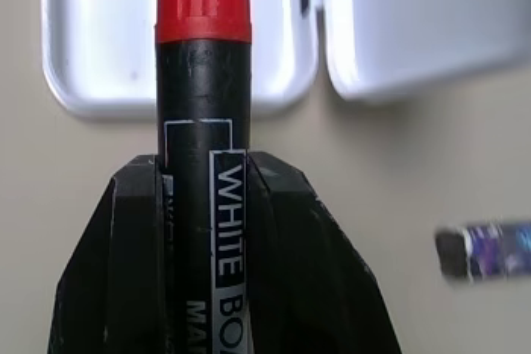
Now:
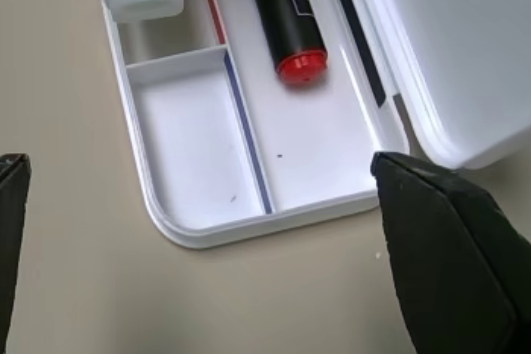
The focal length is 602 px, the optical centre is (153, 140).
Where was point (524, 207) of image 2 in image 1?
[410, 142]
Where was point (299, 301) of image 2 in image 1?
hidden
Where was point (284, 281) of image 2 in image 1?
hidden
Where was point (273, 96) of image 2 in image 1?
out of view
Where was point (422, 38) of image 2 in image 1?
out of view
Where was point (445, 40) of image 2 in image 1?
out of view
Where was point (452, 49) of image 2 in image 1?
out of view
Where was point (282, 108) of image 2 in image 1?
out of view
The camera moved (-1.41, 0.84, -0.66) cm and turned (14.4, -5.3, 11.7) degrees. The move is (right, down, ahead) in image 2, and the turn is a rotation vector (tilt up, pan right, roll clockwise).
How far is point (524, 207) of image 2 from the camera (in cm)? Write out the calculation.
In image 1: (410, 142)
Lens distortion: small
Corrected for the turn = (410, 142) rotated by (-14.4, 5.3, -11.7) degrees = (496, 236)
Shift in y = 236 - 207 = 29 px
Pixels from centre = 236 - 140 = 96 px
Depth = (focal length * move down - pixels from centre * move ahead) / shift = (602 * 0.84 - 96 * (-0.66)) / 29 = (505.68 - (-63.36)) / 29 = 569.04 / 29 = 19.6 cm
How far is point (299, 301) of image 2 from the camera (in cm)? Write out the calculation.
In image 1: hidden, so can't triangulate
Estimated depth: about 19.1 cm
